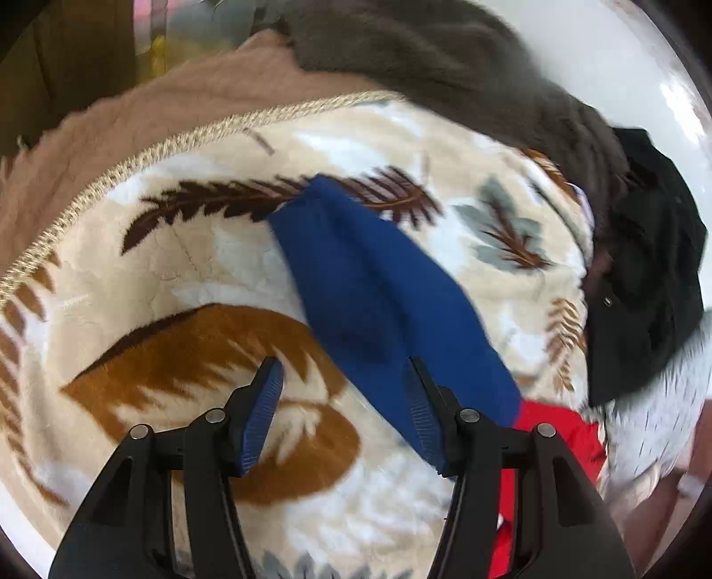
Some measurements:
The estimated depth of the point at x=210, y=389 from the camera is 4.0in.
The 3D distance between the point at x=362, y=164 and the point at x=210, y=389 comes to 6.7in.
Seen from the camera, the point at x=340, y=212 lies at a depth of 5.4in.
